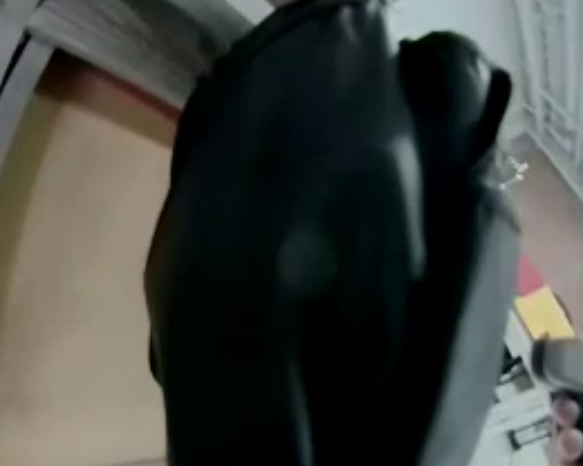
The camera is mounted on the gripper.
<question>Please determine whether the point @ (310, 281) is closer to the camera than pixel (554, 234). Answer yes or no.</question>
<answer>yes</answer>
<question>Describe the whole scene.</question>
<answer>A large, blurry black item that looks like fabric or a bag fills the middle of the view. On the left is a tan panel with greyish beams, and on the right are red, yellow and white items. Fingertips show at the lower right edge, beside a grey object.</answer>
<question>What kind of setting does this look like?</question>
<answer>A cluttered indoor room</answer>
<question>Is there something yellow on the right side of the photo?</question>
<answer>Yes, there is a flat yellow item toward the right edge.</answer>
